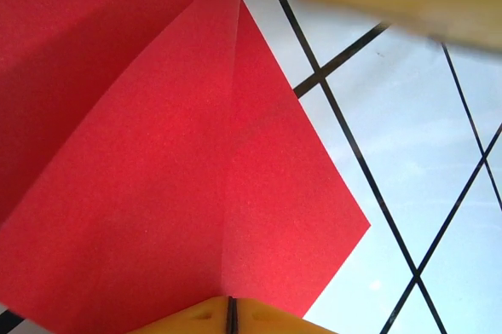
How big a vertical shift, in the end effector's frame, aims the gripper at the red paper at 196,188, in centimetres? Round it.
Answer:
Up: 3 centimeters
From where this photo was taken, how far away is the red paper at 196,188, in centimetres? Round it.
Answer:
9 centimeters
If I wanted my jaws lined up with the red paper at 196,188, how far would I slide sideways, in centimetres? Round it.
Answer:
Left: 1 centimeter
